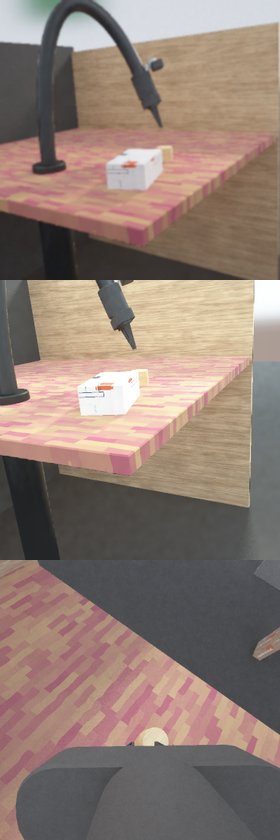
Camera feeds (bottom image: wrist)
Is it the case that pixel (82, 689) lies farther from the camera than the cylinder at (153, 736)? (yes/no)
Yes.
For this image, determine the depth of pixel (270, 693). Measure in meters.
Approximately 1.152 m.
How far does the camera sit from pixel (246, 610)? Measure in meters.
Approximately 1.436 m.
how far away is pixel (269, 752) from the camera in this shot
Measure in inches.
Approximately 11.1 in.
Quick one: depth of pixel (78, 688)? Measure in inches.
Approximately 9.8 in.
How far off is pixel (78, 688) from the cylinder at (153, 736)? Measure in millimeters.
Approximately 169 mm.
